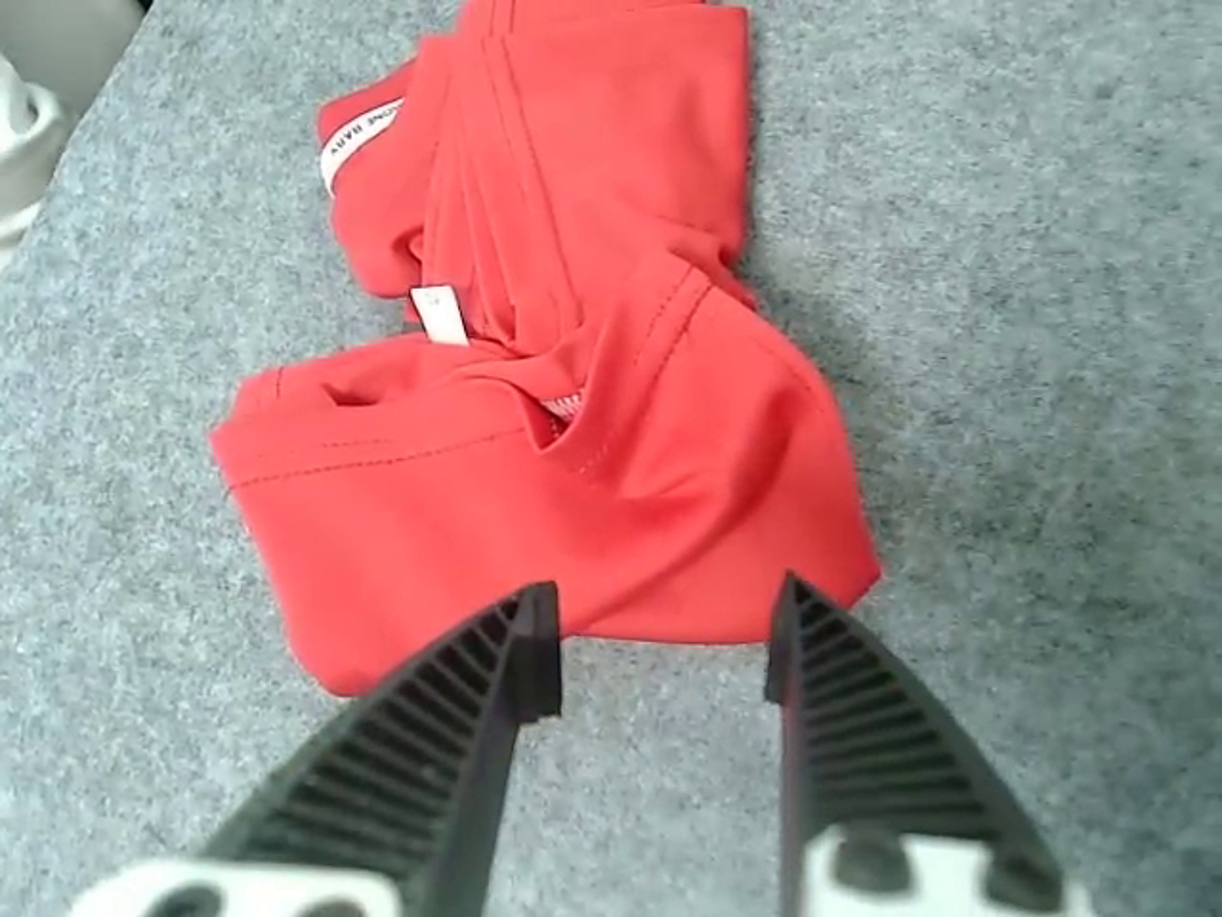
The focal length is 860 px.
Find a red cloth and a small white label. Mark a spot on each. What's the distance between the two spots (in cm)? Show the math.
Red cloth: pixel (558, 167), depth ≈ 23.4 cm
Small white label: pixel (440, 310), depth ≈ 22.9 cm
Difference in the image plane ≈ 5.1 cm
Depth difference = 23.4 - 22.9 = 0.5 cm
Distance = √(difference in the image plane² + depth difference²) = √(5.1² + 0.5²) = 5.1 cm
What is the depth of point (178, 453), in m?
0.278
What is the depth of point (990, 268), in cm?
23.5
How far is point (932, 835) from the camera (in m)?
0.081
